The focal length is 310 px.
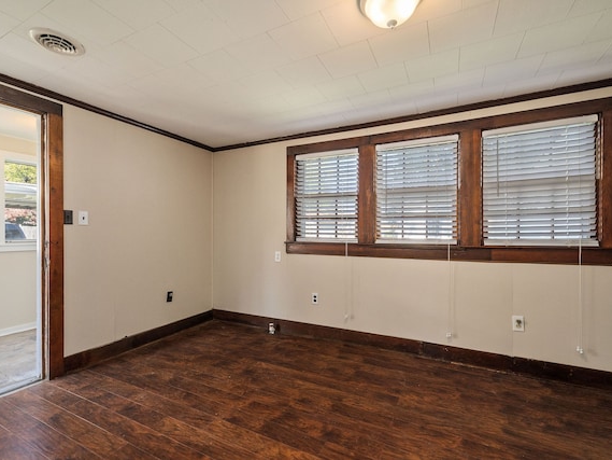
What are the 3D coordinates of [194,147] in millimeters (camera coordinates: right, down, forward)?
(-1465, -1081, 3966)

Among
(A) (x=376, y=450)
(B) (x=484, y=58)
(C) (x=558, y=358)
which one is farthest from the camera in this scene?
(C) (x=558, y=358)

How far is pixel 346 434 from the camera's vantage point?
6.07 ft

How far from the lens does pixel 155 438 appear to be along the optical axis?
5.85 ft

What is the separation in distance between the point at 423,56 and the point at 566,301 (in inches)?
88.9

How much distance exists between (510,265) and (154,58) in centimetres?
324

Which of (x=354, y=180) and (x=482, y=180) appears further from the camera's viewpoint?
(x=354, y=180)

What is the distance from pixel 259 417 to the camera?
78.9 inches

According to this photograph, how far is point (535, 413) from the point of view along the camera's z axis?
210 centimetres

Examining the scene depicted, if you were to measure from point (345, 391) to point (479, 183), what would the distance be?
214 cm

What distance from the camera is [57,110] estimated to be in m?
2.53

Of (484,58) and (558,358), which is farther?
(558,358)

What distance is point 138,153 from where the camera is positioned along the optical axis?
10.6 ft

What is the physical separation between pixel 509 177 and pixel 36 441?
3.91 metres

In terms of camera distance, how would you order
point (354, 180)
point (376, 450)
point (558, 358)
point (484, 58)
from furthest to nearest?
point (354, 180) → point (558, 358) → point (484, 58) → point (376, 450)

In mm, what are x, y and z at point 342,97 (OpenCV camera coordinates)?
(315, -1154, 2680)

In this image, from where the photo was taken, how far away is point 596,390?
7.92 feet

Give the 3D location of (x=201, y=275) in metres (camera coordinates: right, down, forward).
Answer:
(-1.41, 0.61, 4.10)

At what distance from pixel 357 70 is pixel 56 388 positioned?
333 cm

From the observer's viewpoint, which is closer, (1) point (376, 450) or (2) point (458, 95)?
(1) point (376, 450)

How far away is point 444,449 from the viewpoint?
174cm

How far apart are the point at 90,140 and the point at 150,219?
96 centimetres

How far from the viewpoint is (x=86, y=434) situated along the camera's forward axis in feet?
5.95
